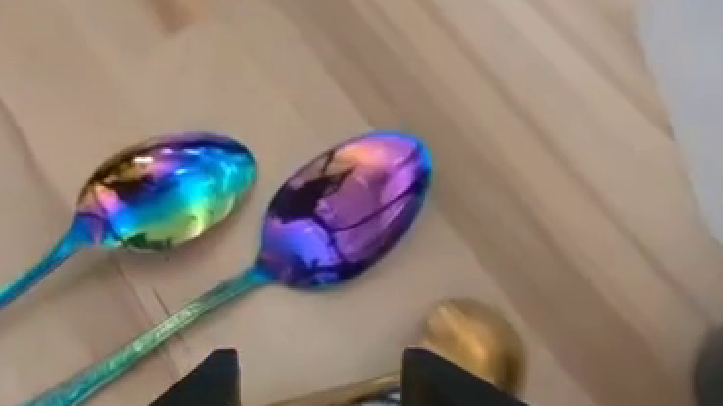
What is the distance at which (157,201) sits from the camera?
0.693 feet

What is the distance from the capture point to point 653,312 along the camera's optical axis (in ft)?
0.759

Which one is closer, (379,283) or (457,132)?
(379,283)

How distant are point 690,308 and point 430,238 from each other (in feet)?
0.300

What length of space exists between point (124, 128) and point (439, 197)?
0.123 m

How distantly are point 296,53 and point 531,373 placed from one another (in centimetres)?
14.8

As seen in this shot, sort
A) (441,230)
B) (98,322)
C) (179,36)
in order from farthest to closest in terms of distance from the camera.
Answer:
1. (179,36)
2. (441,230)
3. (98,322)

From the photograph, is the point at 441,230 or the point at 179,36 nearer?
the point at 441,230

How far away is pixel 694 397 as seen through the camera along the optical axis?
0.221 metres

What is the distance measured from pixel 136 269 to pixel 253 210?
0.157ft

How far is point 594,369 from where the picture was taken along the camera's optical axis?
222 mm

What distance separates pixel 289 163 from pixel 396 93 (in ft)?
0.167

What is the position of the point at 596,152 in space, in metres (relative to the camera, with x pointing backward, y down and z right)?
(-0.253, -0.018, 0.086)

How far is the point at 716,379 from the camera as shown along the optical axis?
22.4 centimetres

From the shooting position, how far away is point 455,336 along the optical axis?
0.212 metres

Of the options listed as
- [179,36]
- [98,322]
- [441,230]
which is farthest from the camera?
[179,36]

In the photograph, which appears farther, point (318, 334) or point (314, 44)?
point (314, 44)

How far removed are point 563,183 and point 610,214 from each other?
2.0 centimetres

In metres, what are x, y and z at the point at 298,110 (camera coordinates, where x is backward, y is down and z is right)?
(-0.249, -0.035, -0.025)

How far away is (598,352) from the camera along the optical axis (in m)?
0.224

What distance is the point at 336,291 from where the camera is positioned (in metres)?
0.223

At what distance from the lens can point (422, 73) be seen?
259 millimetres

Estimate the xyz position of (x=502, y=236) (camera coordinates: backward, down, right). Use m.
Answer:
(-0.237, 0.012, 0.050)
